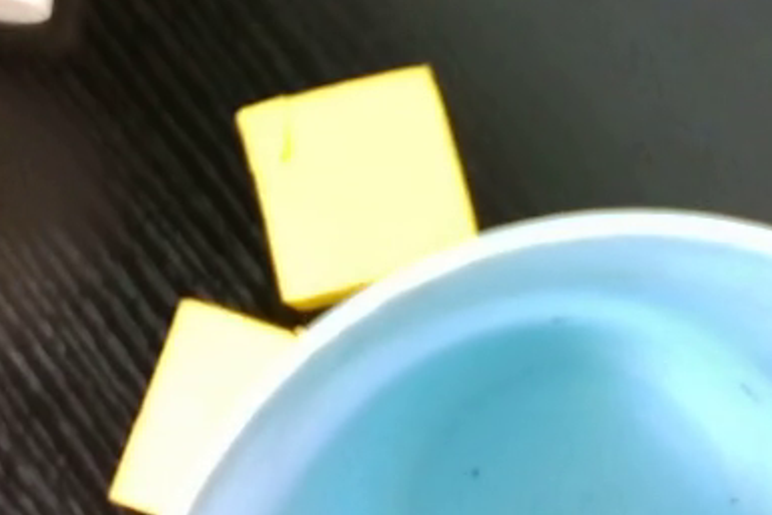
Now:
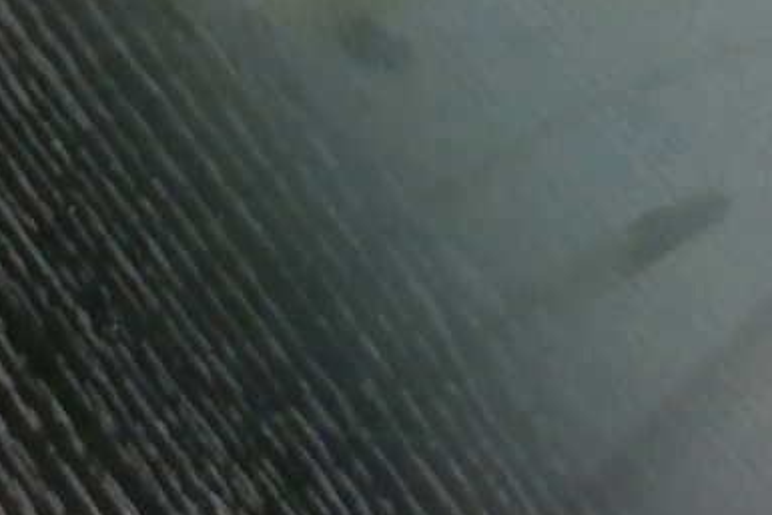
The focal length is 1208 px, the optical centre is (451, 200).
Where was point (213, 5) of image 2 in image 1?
out of view
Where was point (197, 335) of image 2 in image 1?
out of view
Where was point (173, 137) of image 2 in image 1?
out of view
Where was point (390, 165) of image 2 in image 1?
out of view
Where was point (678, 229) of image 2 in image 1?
out of view
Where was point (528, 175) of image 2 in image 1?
out of view
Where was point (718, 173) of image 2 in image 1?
out of view
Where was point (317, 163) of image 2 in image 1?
out of view
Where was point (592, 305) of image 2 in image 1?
out of view
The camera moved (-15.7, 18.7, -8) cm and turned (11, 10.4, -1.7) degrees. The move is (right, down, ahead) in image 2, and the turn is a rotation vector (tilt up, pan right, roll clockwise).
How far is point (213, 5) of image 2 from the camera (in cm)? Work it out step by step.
Same point in image 1: out of view, so can't triangulate
Estimated depth ≈ 25.8 cm
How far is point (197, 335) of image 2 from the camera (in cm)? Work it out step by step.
Same point in image 1: out of view, so can't triangulate
Estimated depth ≈ 23.1 cm
